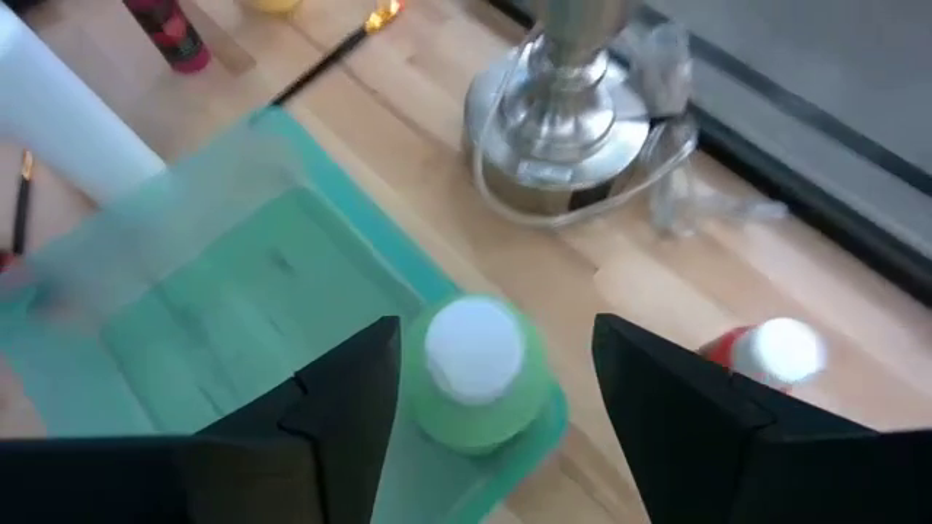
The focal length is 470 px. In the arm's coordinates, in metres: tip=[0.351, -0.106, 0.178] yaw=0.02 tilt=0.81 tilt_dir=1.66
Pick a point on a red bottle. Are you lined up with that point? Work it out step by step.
Red bottle: pixel (769, 354)
Spot straight below the gripper: (507, 355)
Offset right in the picture ≈ 0.108 m
Offset up in the picture ≈ 0.018 m
Picture right, in the arm's axes = (cos(yaw), sin(yaw)) = (cos(0.02), sin(0.02)) = (1.000, 0.020)
Picture up, in the arm's axes = (-sin(yaw), cos(yaw)) = (-0.020, 1.000)
Move = offset right × picture right + offset up × picture up = 0.108 × (1.000, 0.020) + 0.018 × (-0.020, 1.000) = (0.108, 0.020) m
New position = tip + move = (0.351, -0.106) + (0.108, 0.020) = (0.459, -0.086) m
Length of the move = √(0.108² + 0.020²) = 0.110 m
Lined up (within 0.02 m)? 0.110 ≥ 0.02, so no
